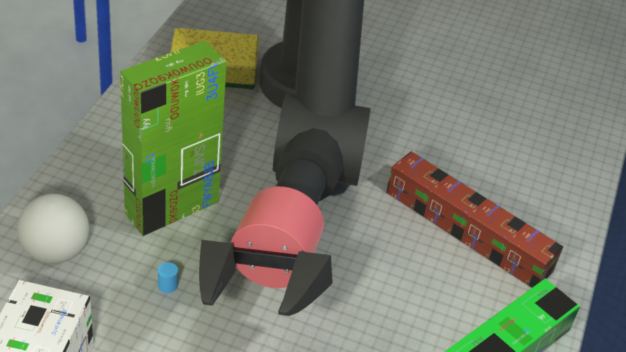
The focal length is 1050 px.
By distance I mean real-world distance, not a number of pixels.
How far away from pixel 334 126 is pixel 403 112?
19.4 centimetres

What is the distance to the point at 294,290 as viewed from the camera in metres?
0.924

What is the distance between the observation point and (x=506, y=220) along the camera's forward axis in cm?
109.6

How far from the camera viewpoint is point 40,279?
1.030m

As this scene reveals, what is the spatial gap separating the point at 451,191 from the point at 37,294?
1.463 feet

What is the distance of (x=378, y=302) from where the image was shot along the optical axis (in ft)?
3.455

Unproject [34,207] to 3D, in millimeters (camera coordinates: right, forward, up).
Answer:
(-268, 1009, -31)

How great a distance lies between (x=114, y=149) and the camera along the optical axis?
1174 mm

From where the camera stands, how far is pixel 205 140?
1.050 m

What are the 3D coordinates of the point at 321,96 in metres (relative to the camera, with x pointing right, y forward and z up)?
(0.009, 1.101, 0.084)

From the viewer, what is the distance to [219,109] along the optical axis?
3.392 feet

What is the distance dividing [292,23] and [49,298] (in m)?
0.445

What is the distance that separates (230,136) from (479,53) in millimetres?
373

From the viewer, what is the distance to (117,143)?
1181 mm

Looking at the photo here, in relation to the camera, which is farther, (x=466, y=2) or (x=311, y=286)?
(x=466, y=2)

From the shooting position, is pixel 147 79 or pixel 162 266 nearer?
pixel 147 79

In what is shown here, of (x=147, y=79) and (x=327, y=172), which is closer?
(x=147, y=79)
